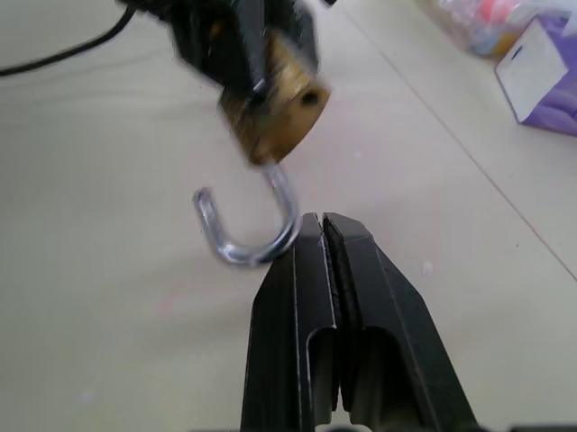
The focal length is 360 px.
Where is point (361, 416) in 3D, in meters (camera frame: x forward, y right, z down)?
(0.064, 0.014, 0.037)

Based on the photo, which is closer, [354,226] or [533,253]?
[354,226]

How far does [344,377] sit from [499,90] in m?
0.394

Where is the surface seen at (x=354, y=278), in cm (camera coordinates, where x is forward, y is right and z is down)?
(6.6, 1.3, 1.2)

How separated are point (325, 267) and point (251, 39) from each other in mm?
62

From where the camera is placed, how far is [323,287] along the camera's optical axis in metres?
0.066

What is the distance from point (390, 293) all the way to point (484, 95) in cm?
35.9

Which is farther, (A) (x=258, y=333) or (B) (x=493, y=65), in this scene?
(B) (x=493, y=65)

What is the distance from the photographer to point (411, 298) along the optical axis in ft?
0.212

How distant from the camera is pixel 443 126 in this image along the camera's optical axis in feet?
0.992

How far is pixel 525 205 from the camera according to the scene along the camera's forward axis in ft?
0.875

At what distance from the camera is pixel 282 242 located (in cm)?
7.7

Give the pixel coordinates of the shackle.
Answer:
(247, 255)

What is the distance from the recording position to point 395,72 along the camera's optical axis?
33.2cm

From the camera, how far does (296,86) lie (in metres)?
0.092

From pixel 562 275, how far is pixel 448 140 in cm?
12.7

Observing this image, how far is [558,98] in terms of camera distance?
0.296 m

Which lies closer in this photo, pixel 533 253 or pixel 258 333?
pixel 258 333
